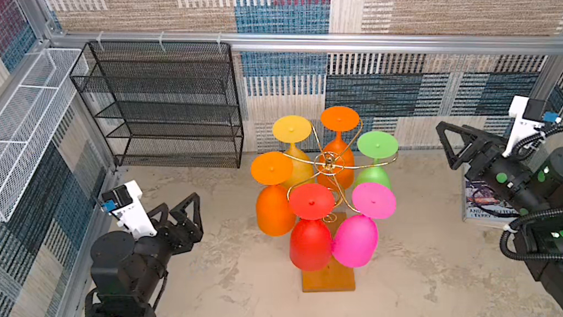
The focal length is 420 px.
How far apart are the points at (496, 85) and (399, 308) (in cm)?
65.0
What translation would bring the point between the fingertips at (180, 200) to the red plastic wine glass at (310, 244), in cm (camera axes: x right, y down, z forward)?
23.3, 7.9, 1.5
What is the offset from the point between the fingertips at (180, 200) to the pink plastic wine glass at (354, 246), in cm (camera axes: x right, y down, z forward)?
31.6, 8.7, 4.1
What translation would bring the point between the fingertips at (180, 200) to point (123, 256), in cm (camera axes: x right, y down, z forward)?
-1.8, 7.0, -20.3
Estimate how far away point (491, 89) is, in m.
1.122
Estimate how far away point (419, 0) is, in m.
0.923
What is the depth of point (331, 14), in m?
0.947
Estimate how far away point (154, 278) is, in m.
0.627
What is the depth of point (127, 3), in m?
0.906
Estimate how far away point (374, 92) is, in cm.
112.1
